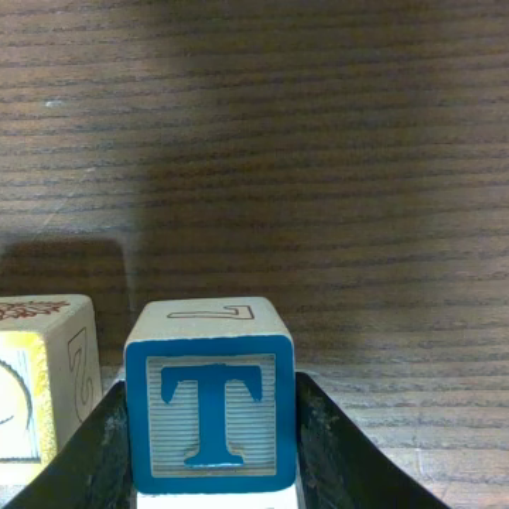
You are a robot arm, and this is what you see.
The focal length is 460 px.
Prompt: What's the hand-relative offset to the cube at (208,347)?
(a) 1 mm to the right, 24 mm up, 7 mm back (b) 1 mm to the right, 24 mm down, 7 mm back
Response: a

